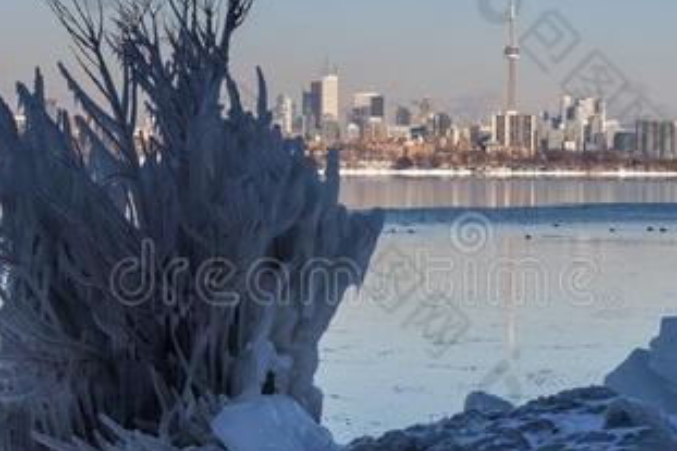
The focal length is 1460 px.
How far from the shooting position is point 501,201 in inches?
2707

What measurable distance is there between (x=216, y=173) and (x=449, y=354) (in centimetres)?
830

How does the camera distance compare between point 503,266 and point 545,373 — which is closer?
point 545,373

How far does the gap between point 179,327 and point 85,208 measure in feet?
2.47

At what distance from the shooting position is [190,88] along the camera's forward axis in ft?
25.3

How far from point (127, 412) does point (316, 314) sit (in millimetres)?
1150

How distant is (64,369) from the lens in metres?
7.24

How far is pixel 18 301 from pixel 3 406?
1.85 ft

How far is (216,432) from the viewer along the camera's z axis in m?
6.35

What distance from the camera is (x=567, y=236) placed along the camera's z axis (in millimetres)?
37864

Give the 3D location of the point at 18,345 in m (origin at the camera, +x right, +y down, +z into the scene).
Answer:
(-1.58, 0.59, 7.22)

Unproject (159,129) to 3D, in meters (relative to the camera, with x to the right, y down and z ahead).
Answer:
(-0.94, -0.50, 7.67)

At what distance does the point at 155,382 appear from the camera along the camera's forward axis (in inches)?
274

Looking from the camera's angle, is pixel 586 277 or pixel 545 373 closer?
pixel 545 373

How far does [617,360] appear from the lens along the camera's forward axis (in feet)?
48.1

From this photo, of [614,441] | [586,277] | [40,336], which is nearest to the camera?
[614,441]

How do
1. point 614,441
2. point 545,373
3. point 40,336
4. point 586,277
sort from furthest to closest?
point 586,277 > point 545,373 > point 40,336 > point 614,441

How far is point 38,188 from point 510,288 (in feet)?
52.5

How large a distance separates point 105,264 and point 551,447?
8.25ft

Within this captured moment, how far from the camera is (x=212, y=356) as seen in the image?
278 inches

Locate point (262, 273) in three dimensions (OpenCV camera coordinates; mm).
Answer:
(-386, 243, 7397)

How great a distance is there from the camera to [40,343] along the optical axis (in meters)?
7.14

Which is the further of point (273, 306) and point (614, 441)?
point (273, 306)
